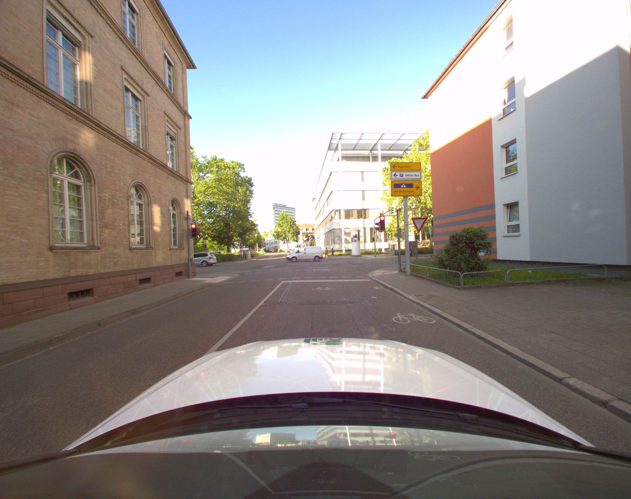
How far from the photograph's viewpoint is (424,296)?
7.11 m

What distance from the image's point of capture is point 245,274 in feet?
53.9

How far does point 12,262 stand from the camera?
5.49m

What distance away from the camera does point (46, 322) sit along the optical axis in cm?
560

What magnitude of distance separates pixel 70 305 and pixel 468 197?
698 inches

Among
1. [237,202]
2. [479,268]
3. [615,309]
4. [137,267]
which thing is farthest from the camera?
[237,202]

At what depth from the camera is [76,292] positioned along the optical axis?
7112 millimetres

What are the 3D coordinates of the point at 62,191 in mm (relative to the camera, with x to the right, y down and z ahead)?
(-7883, -1703, 7234)

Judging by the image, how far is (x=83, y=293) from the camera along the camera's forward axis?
7.49 m

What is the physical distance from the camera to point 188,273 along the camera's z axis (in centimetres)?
1417

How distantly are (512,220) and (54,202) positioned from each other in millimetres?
17256

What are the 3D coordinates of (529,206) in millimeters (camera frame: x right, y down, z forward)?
(8946, -1774, 10092)

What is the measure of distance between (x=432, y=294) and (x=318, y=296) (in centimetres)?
352

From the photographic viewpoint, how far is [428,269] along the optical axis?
1063 cm

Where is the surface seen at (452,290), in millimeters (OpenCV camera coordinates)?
(4238, 1319, 7543)

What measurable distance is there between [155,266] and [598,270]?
1746 cm

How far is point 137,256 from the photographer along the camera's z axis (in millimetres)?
9814

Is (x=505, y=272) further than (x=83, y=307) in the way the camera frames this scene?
Yes

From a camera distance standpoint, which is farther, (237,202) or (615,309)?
(237,202)

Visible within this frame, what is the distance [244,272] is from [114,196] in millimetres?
9695

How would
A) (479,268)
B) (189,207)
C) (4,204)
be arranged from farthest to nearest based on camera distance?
(189,207) → (479,268) → (4,204)

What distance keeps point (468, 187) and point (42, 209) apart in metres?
17.6

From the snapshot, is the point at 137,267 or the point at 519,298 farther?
the point at 137,267
